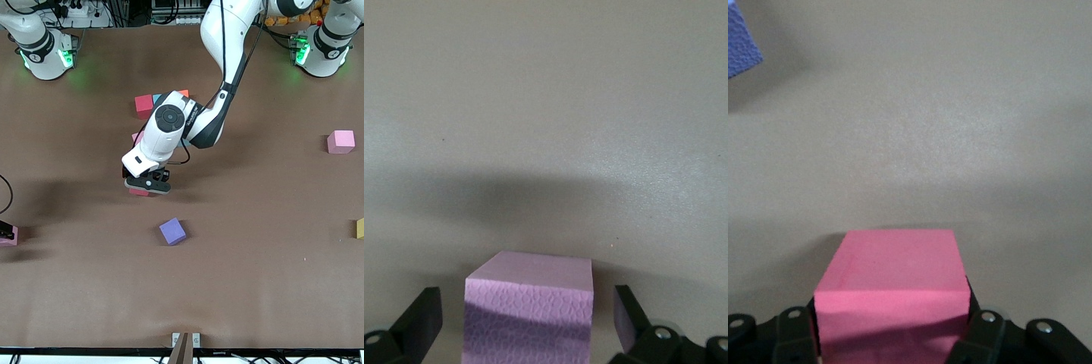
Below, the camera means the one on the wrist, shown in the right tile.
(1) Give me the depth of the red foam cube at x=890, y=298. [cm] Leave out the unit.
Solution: 11.0
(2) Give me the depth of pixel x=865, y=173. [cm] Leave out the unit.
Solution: 19.8
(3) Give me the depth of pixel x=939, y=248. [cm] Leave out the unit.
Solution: 14.6
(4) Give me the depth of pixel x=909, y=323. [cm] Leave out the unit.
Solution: 11.2
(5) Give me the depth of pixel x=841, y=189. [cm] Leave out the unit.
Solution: 19.3
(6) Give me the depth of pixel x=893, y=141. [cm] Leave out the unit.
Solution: 20.3
